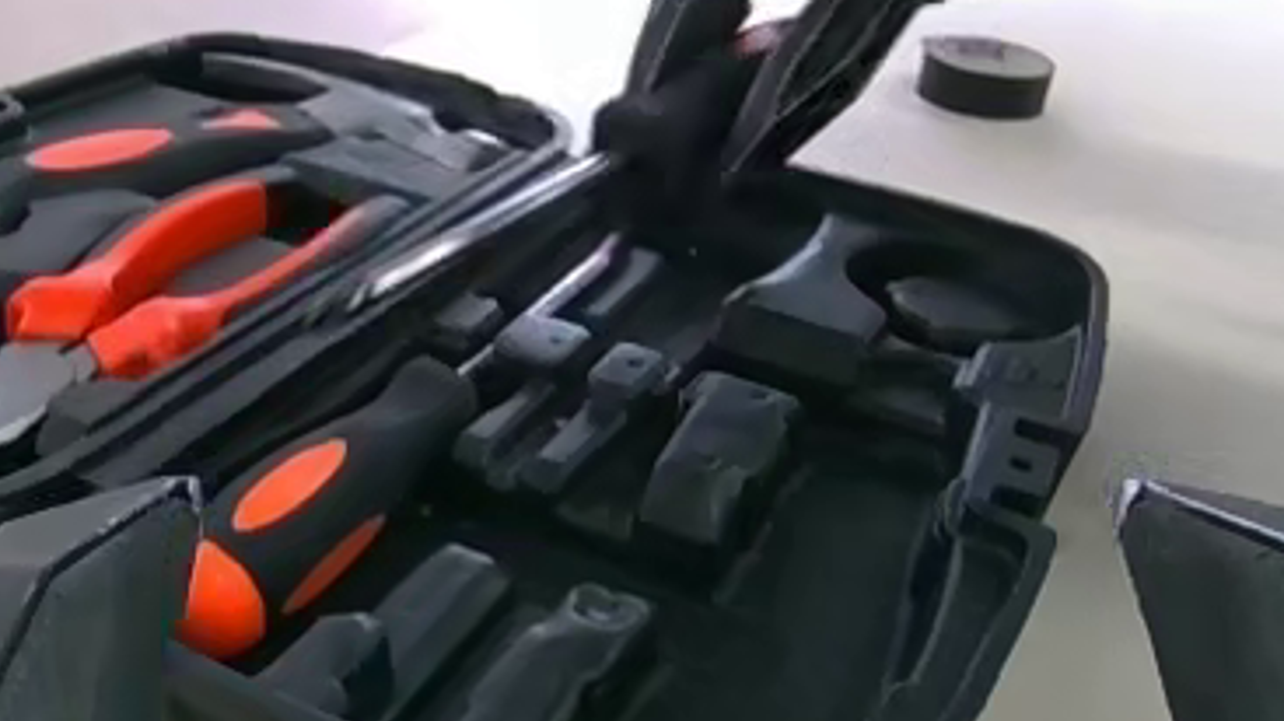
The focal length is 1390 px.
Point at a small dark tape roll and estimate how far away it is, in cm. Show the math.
Location: (988, 75)
Edge pixels: (921, 67), (1049, 88)
Apparent size = sqrt((1049 - 921)^2 + (88 - 67)^2) = 130 px
Actual size ≈ 4.8 cm
Distance from the camera = focal length * actual size / apparent size = 1390 * 4.8 / 130 = 51.3 cm
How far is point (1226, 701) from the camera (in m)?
0.088
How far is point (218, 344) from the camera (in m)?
0.269
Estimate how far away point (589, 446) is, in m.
0.265
